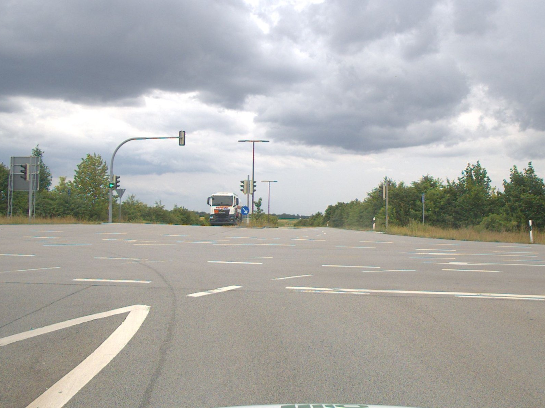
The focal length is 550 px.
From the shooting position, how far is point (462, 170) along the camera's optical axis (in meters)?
42.9

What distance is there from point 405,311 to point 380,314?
53 centimetres

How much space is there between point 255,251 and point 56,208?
29186 millimetres

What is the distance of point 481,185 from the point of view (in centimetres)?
4183

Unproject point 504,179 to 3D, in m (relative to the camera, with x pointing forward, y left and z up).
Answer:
(41.78, -17.93, 1.78)

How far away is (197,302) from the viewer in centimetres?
848

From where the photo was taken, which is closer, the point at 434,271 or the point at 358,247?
the point at 434,271

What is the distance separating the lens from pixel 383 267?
13695mm

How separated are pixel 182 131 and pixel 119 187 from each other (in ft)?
19.6

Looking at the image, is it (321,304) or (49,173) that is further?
(49,173)

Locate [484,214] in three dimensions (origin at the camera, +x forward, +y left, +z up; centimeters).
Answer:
(4147, -1621, -76)

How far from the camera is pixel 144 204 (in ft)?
183

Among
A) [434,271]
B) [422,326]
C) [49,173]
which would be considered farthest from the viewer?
[49,173]

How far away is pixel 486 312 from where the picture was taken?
8.09 m

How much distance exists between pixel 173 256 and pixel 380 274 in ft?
19.6

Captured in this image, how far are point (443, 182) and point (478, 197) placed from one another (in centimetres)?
357

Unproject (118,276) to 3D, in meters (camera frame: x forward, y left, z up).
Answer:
(11.06, 3.05, -1.37)

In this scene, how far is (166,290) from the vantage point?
9484 mm

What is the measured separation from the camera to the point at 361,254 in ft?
55.9

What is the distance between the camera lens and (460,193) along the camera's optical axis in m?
43.1

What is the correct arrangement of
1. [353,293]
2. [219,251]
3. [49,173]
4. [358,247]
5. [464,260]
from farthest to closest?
[49,173] → [358,247] → [219,251] → [464,260] → [353,293]

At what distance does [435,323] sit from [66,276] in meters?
7.17
